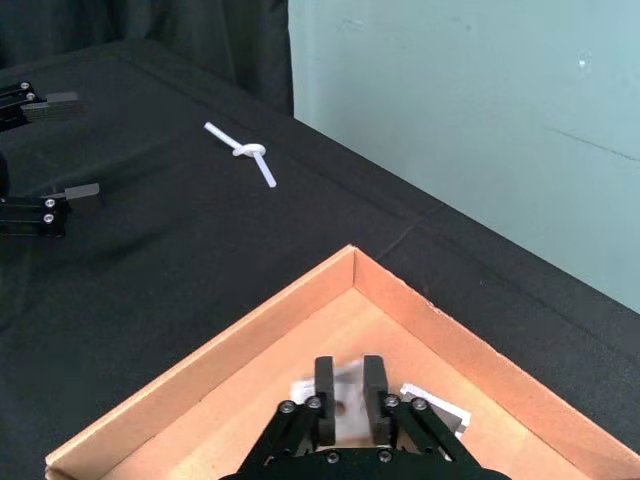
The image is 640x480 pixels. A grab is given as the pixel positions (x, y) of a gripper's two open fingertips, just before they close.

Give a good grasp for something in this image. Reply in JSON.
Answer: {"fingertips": [[235, 171], [275, 145]]}

